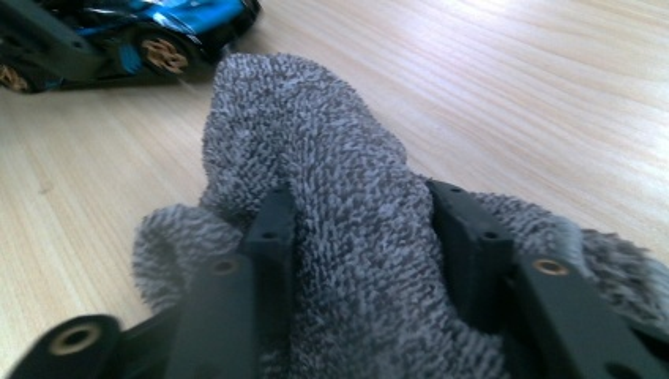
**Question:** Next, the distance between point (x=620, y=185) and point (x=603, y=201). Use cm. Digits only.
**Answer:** 1.0

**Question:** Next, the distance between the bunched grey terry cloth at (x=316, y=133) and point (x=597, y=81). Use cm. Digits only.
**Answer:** 13.6

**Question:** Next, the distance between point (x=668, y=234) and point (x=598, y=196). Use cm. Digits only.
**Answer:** 2.1

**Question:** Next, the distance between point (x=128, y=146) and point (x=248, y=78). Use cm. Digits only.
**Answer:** 7.8

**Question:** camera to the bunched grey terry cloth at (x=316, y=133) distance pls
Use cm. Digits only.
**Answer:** 9.4

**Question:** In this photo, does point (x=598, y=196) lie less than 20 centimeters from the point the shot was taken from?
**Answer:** Yep.

